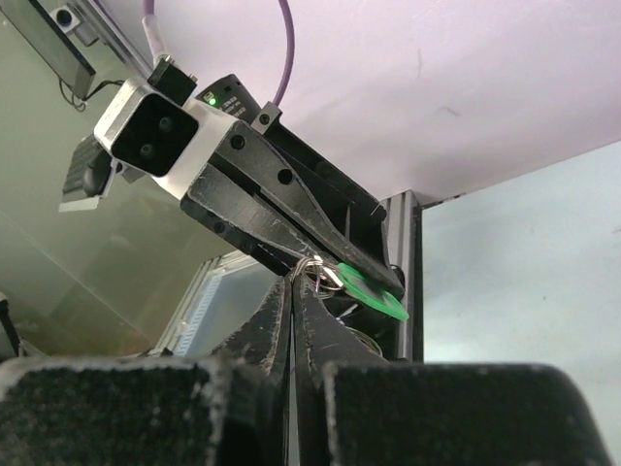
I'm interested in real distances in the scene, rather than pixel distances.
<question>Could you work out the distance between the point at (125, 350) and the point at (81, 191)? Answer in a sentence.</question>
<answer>A string stretched from the point at (125, 350) to the point at (81, 191) would measure 1.429 m.</answer>
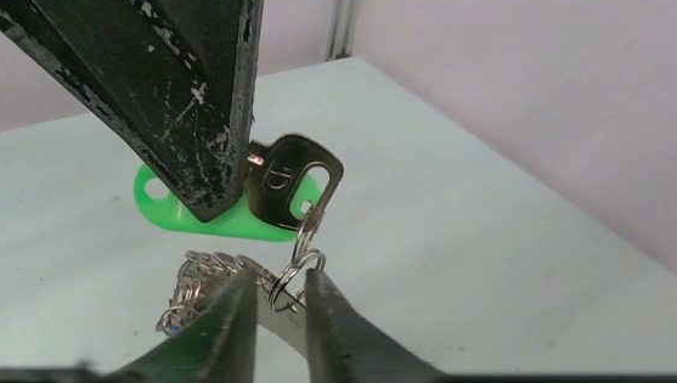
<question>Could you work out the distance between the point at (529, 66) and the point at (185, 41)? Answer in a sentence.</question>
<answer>A string stretched from the point at (529, 66) to the point at (185, 41) would measure 0.617 m.</answer>
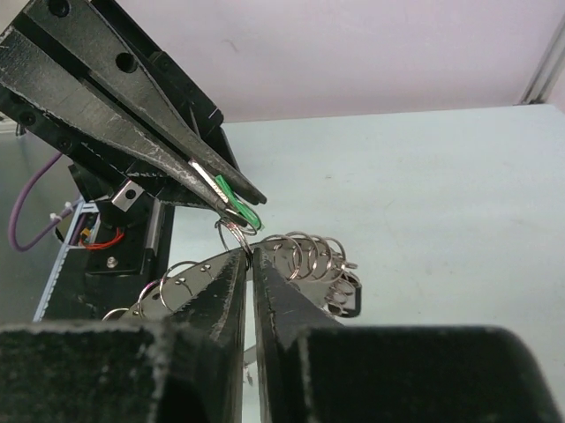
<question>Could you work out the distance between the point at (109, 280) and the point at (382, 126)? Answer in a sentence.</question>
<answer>A string stretched from the point at (109, 280) to the point at (382, 126) would measure 0.530 m.</answer>
